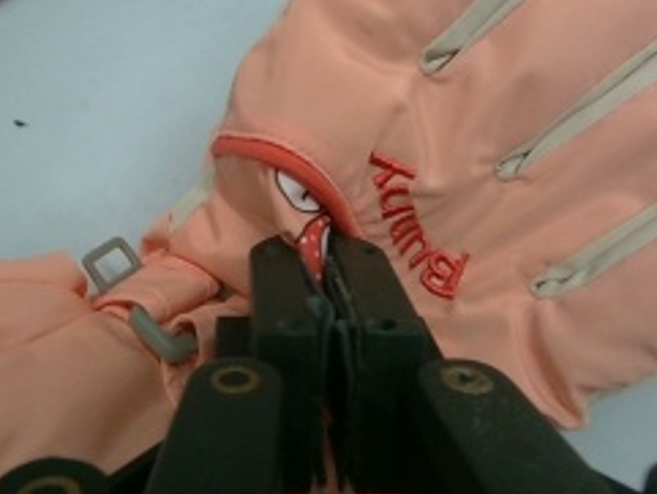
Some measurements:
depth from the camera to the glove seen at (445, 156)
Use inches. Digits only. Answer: 4.4
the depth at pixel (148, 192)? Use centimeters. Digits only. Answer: 14.4
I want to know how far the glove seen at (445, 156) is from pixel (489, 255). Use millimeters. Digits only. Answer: 22
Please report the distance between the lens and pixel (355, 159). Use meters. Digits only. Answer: 0.106
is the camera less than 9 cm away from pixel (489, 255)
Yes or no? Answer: No
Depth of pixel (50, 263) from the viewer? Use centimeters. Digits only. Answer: 11.5
